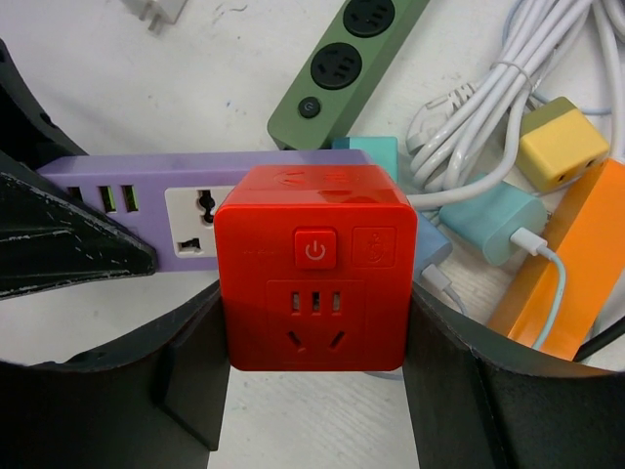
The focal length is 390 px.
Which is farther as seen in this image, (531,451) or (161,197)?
(161,197)

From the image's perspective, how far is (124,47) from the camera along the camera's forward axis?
1.154ft

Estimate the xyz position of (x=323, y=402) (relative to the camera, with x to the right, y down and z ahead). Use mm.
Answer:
(2, 108, 256)

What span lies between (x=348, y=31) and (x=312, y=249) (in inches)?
8.74

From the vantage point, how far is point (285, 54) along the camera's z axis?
1.025 ft

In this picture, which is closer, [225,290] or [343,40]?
[225,290]

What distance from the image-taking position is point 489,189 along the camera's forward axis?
219 mm

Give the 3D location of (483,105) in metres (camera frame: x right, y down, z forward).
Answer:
(0.098, -0.082, 0.229)

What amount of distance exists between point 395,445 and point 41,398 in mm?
237

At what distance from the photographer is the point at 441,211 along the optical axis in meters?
0.232

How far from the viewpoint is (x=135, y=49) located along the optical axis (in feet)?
1.143

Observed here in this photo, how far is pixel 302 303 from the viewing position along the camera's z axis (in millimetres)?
116

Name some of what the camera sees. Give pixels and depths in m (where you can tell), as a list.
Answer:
- red cube [314,283]: 0.114 m
- olive-yellow cube [563,148]: 0.228 m
- orange strip [567,264]: 0.191 m
- coiled white cable [519,87]

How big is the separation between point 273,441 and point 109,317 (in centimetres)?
16.2

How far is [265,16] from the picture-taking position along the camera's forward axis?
324 millimetres

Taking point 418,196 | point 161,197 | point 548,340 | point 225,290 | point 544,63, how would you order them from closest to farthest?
point 225,290 → point 161,197 → point 548,340 → point 418,196 → point 544,63

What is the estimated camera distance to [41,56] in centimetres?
37.3
